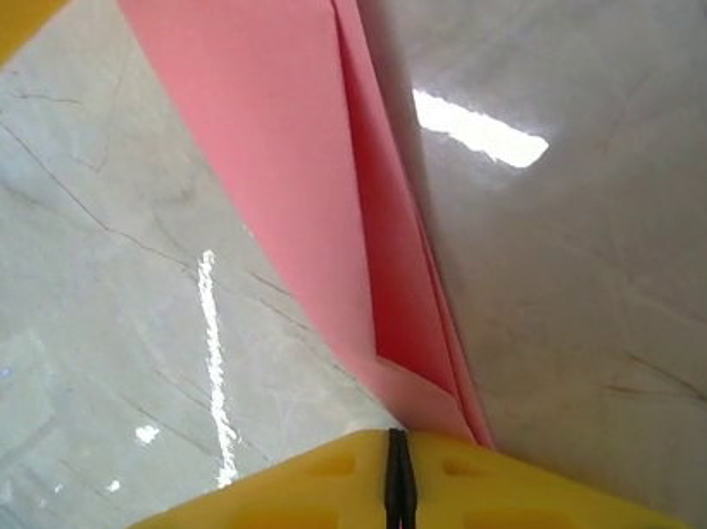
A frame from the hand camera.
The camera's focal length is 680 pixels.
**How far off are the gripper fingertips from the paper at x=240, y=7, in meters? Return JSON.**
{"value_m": 0.063}

